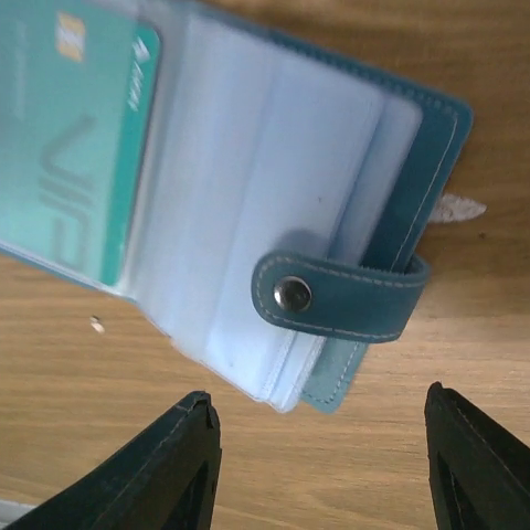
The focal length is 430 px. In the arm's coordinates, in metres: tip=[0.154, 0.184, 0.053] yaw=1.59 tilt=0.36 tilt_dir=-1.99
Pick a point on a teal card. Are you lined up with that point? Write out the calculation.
Teal card: at (65, 69)
Spot straight below the gripper: (363, 339)
Gap right in the image ≈ -0.089 m
Gap up in the image ≈ 0.079 m
Image right, in the arm's axes = (cos(yaw), sin(yaw)) = (cos(1.59), sin(1.59)) = (-0.019, 1.000)
Image up, in the arm's axes = (-sin(yaw), cos(yaw)) = (-1.000, -0.019)
Move = gap right × image right + gap up × image up = -0.089 × (-0.019, 1.000) + 0.079 × (-1.000, -0.019) = (-0.077, -0.091) m
Target = tip + move = (0.154, 0.184) + (-0.077, -0.091) = (0.077, 0.093) m
Distance to move = √((-0.077)² + (-0.091)²) = 0.119 m
Lined up (within 0.02 m)? 0.119 ≥ 0.02, so no
